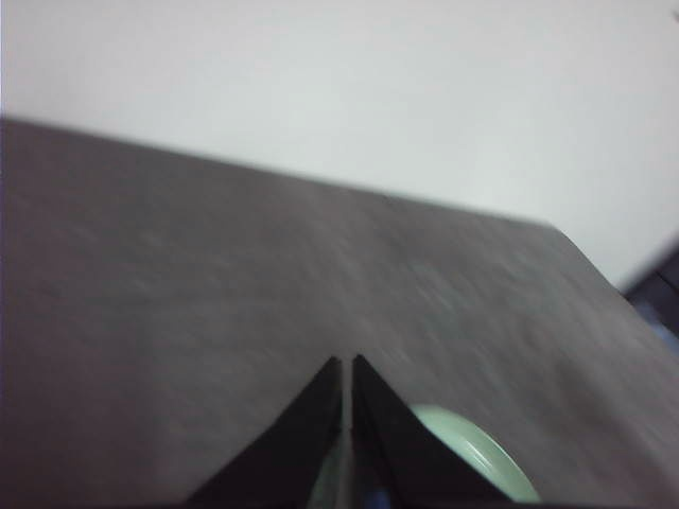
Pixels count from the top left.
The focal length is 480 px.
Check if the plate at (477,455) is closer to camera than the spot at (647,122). yep
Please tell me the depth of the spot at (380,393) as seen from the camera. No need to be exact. about 10 cm
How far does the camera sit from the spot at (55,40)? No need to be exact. about 53 cm
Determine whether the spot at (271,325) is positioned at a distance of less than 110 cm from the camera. yep
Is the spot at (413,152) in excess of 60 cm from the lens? yep
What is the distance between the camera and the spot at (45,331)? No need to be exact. about 41 cm
